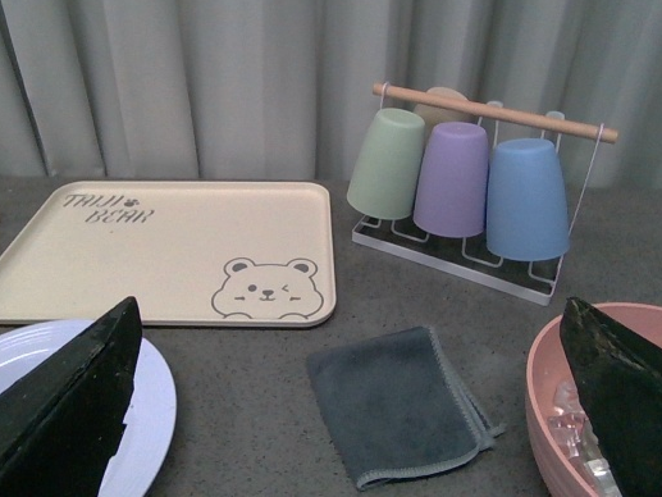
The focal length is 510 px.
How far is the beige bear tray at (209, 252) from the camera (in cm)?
59.8
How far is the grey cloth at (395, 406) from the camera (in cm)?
43.8
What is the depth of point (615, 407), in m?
0.082
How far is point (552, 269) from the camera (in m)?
0.569
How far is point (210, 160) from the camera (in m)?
0.755
